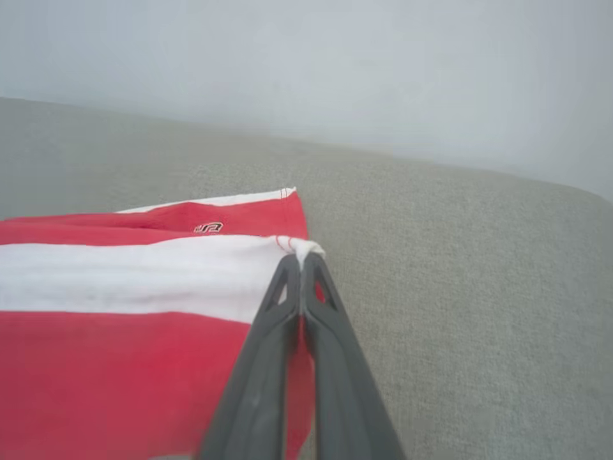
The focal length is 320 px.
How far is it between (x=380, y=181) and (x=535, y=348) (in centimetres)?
21.3

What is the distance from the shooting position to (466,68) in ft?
1.416

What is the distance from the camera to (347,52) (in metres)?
0.458

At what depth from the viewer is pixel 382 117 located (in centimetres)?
50.9

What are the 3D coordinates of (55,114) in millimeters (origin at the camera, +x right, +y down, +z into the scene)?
(-340, -157, 430)

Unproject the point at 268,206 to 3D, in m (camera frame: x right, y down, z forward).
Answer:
(-0.037, -0.023, 0.310)

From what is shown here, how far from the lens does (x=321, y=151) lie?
1.288 ft

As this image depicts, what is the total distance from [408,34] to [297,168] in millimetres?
245

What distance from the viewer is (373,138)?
537 millimetres

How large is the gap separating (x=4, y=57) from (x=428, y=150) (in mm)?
814

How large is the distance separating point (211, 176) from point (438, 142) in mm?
369

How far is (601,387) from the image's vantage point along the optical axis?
0.686ft

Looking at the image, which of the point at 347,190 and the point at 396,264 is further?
the point at 347,190

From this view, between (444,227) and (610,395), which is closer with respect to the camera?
(610,395)

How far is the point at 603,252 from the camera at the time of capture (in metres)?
0.301

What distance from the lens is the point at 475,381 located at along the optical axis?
0.209 meters

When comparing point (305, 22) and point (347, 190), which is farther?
point (305, 22)
